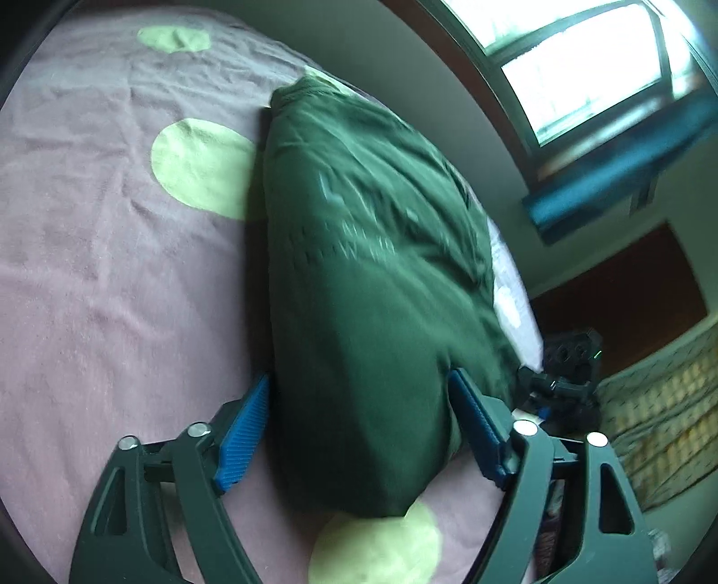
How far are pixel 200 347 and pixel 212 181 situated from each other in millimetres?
110

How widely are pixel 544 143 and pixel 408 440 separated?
4.259 feet

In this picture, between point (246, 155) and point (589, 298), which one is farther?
point (589, 298)

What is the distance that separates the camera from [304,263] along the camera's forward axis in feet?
0.378

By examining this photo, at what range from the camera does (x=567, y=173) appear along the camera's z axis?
856mm

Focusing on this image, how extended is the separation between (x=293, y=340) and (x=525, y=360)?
1.862 feet

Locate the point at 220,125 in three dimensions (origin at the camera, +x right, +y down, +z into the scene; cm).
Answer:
(-11.4, -14.3, 16.9)

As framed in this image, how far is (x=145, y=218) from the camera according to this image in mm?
107

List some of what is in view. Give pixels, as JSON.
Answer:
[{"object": "pink bedspread", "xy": [103, 270]}]

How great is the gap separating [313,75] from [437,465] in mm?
491

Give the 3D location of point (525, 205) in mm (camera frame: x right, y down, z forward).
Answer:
(737, -432, 1027)

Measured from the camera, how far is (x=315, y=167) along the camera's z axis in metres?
0.141

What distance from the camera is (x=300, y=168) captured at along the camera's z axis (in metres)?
0.141

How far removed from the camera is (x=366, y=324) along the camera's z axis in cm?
10.7

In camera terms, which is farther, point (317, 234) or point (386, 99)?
point (386, 99)

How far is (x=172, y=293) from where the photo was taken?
0.108 meters

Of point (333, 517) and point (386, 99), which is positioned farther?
point (386, 99)

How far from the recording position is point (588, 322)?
5.331 feet
